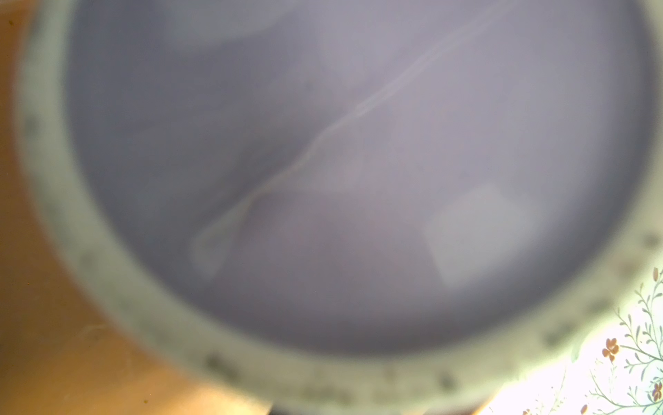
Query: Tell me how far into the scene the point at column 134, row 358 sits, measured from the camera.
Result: 100 mm.
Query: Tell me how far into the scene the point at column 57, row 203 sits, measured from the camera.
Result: 103 mm.
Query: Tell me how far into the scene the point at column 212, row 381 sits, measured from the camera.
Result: 110 mm.
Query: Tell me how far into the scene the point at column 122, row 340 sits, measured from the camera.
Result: 99 mm.
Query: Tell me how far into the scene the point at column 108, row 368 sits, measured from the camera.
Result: 98 mm.
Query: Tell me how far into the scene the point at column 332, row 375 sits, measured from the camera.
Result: 117 mm.
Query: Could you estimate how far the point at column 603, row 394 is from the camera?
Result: 187 mm.
